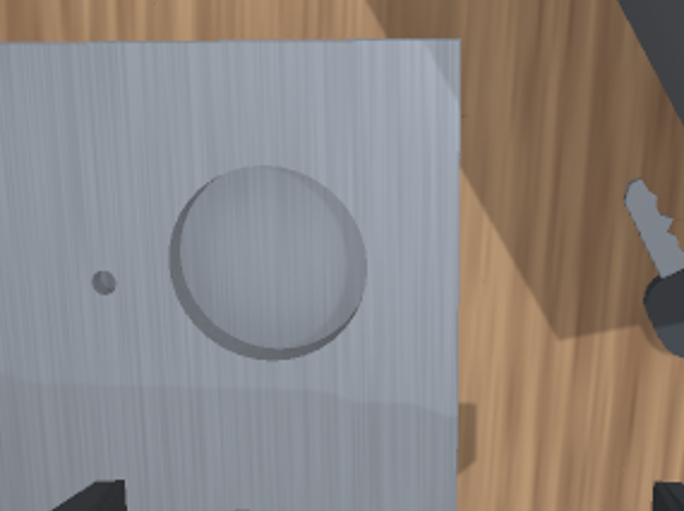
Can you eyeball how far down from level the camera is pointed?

approximately 73 degrees

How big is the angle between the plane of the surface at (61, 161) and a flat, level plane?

approximately 0 degrees

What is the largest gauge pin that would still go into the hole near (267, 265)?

approximately 4 centimeters

